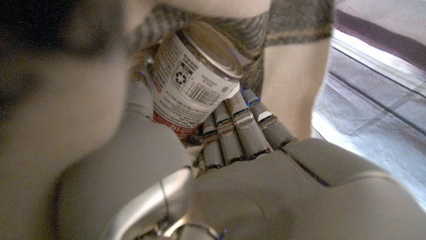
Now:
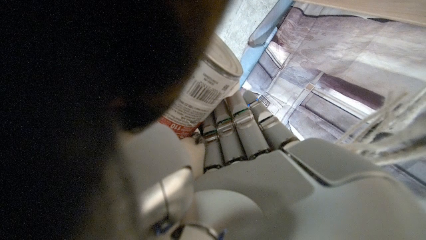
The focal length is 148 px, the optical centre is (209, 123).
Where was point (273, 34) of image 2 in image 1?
out of view
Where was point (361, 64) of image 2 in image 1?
out of view
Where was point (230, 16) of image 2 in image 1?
out of view
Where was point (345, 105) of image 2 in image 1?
[341, 43]
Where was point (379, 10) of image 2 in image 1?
out of view
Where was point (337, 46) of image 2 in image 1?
out of view
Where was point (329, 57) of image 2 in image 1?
out of view
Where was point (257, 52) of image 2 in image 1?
out of view
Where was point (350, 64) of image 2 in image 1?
out of view
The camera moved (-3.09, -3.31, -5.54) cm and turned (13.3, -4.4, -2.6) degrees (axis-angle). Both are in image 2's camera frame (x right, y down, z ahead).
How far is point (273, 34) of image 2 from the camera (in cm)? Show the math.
In image 1: out of view, so can't triangulate
Depth: about 68.8 cm
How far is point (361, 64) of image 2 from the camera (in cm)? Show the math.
In image 1: out of view, so can't triangulate
Depth: about 43.4 cm
